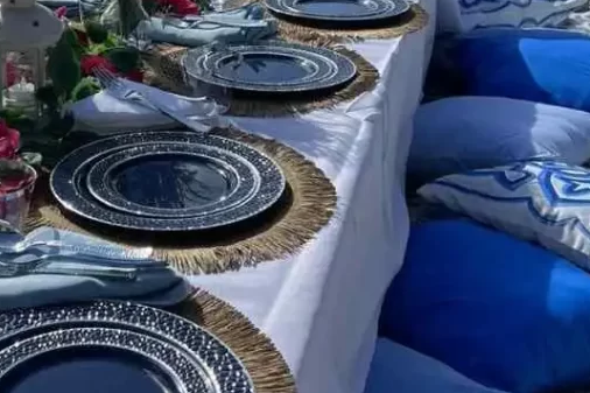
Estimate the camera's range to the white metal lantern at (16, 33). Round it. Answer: That's 1.6 m.
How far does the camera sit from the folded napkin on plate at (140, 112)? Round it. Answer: The depth is 1.7 m.
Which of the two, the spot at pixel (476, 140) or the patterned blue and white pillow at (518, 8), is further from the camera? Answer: The patterned blue and white pillow at (518, 8) is farther.
